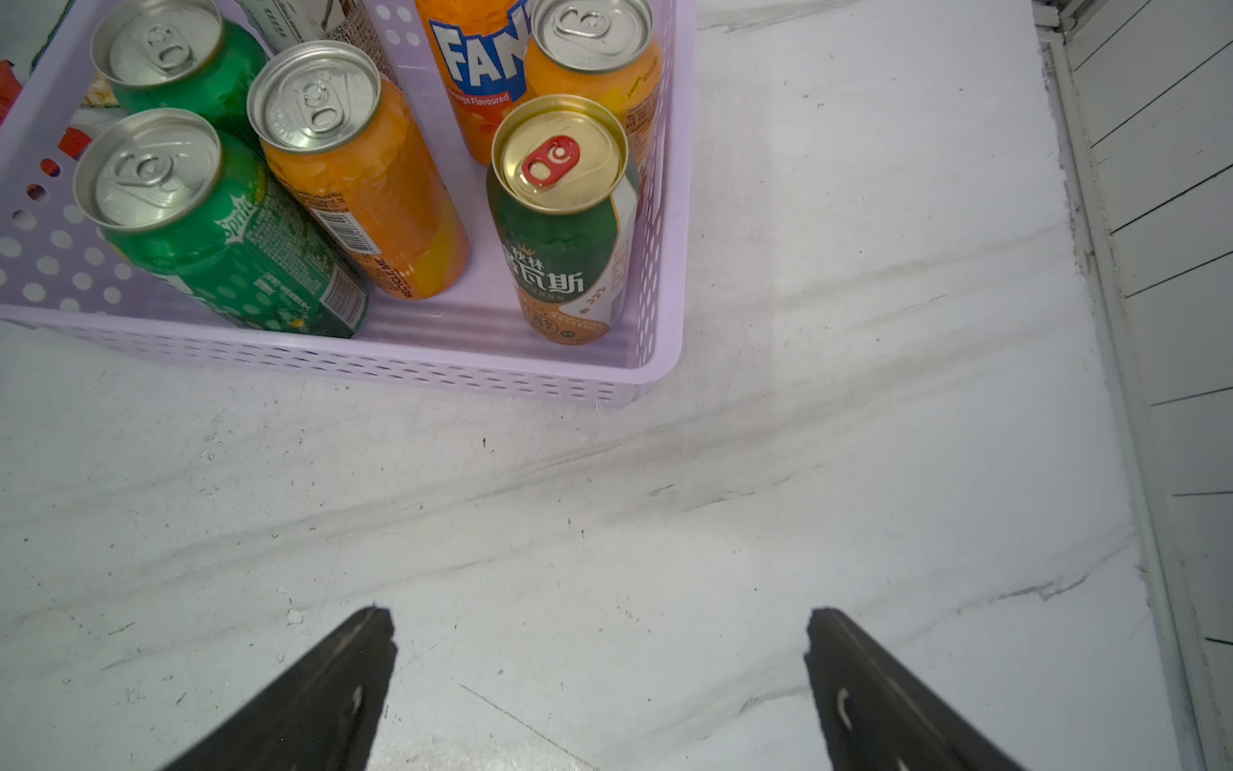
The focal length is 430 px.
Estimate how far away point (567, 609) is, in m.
0.232
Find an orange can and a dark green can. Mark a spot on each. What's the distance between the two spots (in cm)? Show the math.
Orange can: at (331, 119), depth ≈ 17.5 cm
Dark green can: at (186, 202), depth ≈ 16.4 cm
Difference across the image ≈ 6.0 cm
Depth difference = 17.5 − 16.4 = 1.1 cm
Total distance = √(difference across the image² + depth difference²) = √(6.0² + 1.1²) = 6.1 cm
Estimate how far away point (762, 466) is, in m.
0.254
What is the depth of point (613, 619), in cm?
23.1
